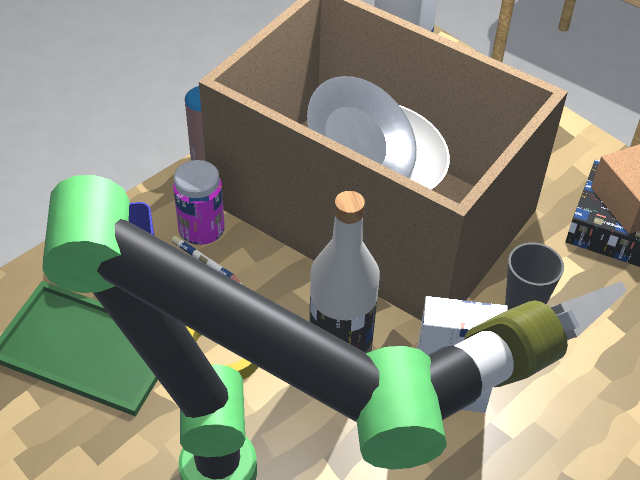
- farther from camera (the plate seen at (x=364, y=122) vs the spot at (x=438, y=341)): the plate seen at (x=364, y=122)
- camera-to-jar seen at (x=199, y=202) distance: 132 cm
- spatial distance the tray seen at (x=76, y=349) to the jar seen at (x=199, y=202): 24 cm
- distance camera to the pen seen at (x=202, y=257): 136 cm
